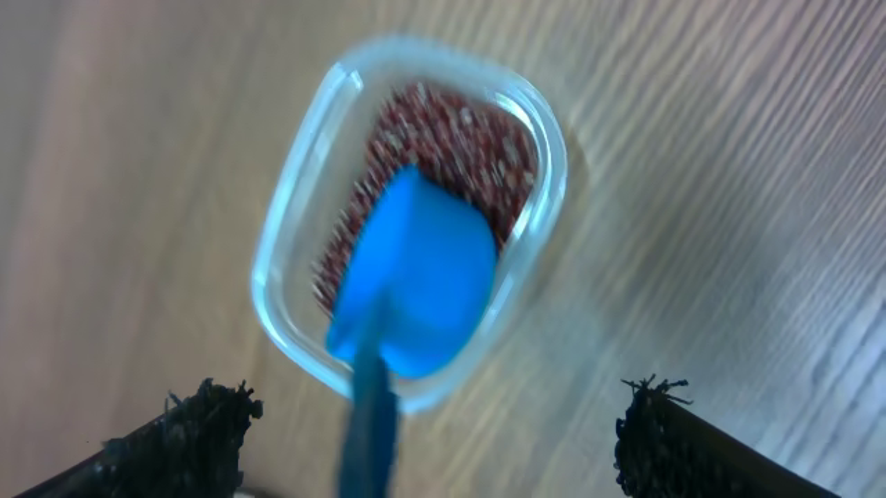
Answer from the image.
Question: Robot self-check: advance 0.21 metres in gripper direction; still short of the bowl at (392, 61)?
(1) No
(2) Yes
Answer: (1)

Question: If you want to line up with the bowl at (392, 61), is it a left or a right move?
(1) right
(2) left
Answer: (2)

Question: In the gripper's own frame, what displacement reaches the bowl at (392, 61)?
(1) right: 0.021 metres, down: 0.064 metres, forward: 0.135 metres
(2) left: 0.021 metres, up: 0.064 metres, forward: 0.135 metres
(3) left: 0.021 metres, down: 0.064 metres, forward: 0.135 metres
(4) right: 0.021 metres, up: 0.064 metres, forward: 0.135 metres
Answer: (2)

